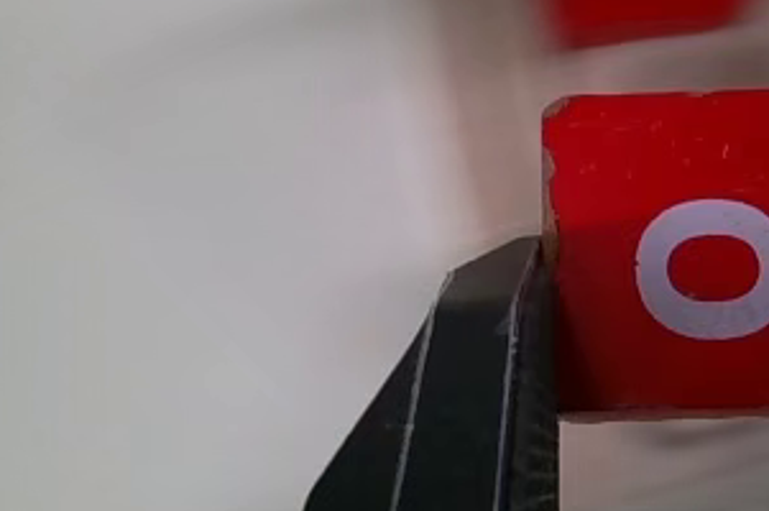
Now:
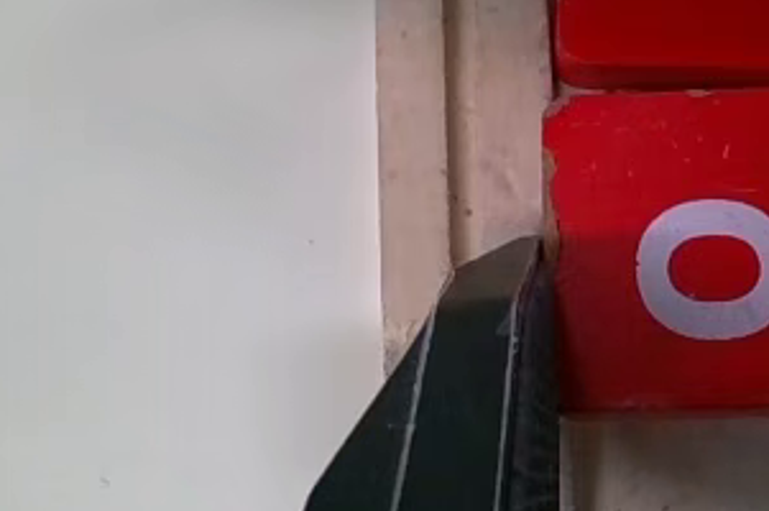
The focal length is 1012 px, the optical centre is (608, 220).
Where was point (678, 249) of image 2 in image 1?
moved
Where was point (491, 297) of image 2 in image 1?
on the gripper
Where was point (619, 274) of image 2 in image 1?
moved
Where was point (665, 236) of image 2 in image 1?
moved
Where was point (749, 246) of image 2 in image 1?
moved
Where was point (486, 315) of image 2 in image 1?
on the gripper
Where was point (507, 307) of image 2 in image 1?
on the gripper
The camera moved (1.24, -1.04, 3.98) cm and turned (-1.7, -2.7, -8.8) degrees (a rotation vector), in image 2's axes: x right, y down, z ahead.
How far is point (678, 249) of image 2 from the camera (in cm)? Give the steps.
Same point in image 1: it moved, so can't triangulate
Estimated depth ≈ 9.5 cm
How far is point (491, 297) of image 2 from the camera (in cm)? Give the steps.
Same point in image 1: it moves with the camera, so can't triangulate
Estimated depth ≈ 8.0 cm
